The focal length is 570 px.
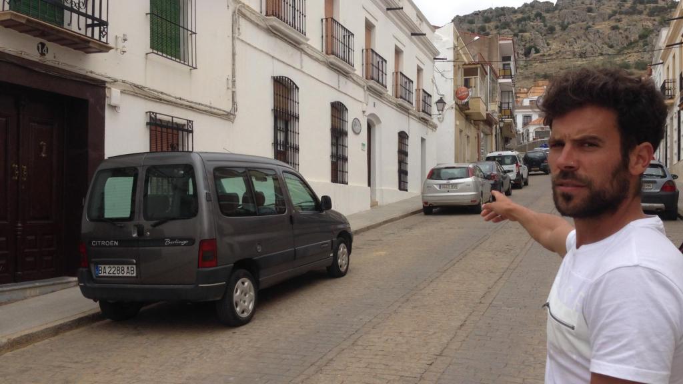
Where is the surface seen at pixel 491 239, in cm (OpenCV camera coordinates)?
(308, 98, 1180)

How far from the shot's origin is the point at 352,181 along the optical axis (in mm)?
18156

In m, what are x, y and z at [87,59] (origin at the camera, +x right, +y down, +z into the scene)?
(-3.60, -1.89, 8.14)

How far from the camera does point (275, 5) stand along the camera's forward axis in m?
13.2

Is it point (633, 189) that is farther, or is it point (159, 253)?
point (159, 253)

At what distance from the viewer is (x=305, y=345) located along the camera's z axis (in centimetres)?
531

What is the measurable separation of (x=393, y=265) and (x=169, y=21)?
5646 millimetres

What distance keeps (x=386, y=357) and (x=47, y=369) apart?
2891 millimetres

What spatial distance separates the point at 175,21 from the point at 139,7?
110 centimetres

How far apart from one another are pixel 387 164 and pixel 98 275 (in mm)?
15828

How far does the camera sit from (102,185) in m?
6.30

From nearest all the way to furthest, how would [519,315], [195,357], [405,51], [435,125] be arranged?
[195,357] → [519,315] → [405,51] → [435,125]

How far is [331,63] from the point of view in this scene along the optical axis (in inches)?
633

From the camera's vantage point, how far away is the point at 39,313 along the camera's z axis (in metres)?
6.51

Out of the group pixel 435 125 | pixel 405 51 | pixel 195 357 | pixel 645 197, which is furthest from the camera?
pixel 435 125

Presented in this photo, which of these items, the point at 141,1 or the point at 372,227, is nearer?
the point at 141,1

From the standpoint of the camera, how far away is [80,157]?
27.1 ft

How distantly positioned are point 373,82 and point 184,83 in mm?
9852

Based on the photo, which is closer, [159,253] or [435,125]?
[159,253]

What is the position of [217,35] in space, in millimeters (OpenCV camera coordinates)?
(-2411, -3031, 11109)

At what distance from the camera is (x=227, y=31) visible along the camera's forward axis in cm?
1143

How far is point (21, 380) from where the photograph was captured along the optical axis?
4613 mm

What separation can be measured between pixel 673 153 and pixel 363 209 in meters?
23.6
